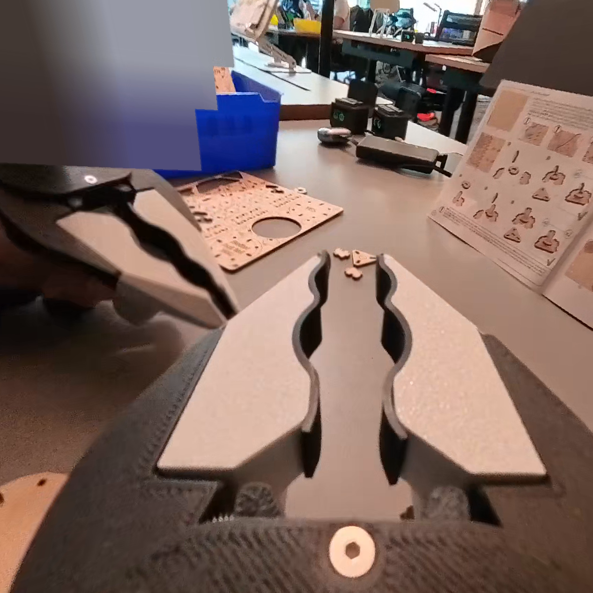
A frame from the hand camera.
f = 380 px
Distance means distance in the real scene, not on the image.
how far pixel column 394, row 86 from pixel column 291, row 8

Approx. 75.0in.

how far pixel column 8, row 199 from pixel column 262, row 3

Approx. 47.3in.

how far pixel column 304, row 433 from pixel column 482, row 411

Approx. 1.4in.

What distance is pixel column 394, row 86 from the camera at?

Approx. 120.3in.

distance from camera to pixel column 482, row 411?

Approx. 2.7in.

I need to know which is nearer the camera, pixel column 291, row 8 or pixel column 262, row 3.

Pixel column 262, row 3.

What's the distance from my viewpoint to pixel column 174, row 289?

Approx. 8.6in.

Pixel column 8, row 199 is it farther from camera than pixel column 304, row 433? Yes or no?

Yes.

